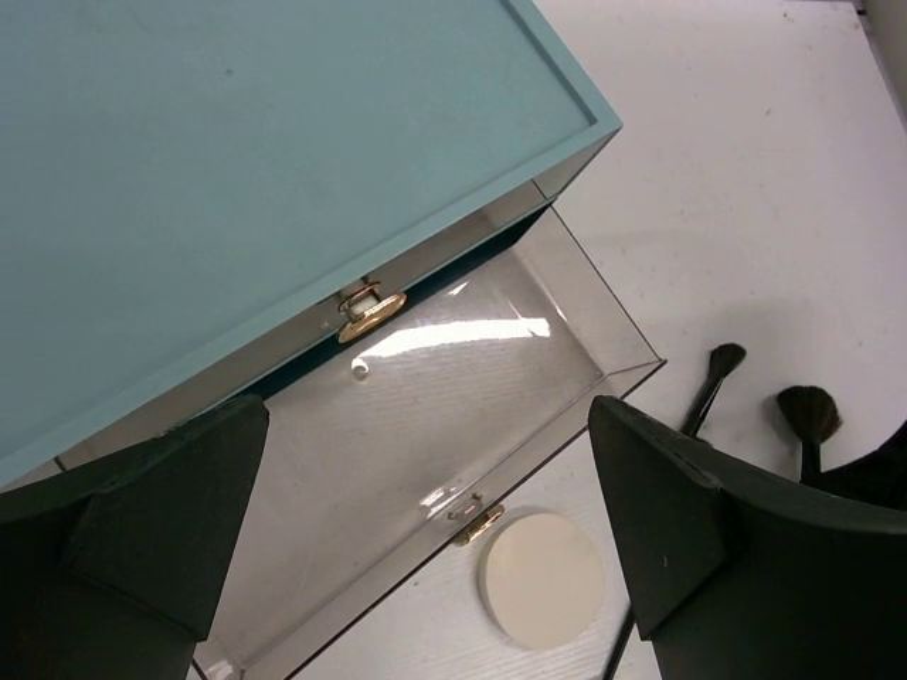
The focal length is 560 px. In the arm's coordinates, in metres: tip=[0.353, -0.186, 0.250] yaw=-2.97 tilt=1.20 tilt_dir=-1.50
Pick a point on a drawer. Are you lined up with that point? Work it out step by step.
Drawer: pixel (610, 340)
Where the gripper would land, going straight down: (359, 474)
Error right in the picture ~ 0.192 m
Error up in the picture ~ 0.107 m
Picture right, in the arm's axes = (cos(yaw), sin(yaw)) = (cos(-2.97), sin(-2.97)) = (-0.985, -0.171)
Picture up, in the arm's axes = (-sin(yaw), cos(yaw)) = (0.171, -0.985)
Move = error right * picture right + error up * picture up = 0.192 * (-0.985, -0.171) + 0.107 * (0.171, -0.985) = (-0.171, -0.138) m
Goal = tip + move = (0.353, -0.186) + (-0.171, -0.138) = (0.182, -0.324) m
Distance to move = sqrt((-0.171)**2 + (-0.138)**2) = 0.220 m
Lined up (within 0.02 m)? 0.220 >= 0.02, so no
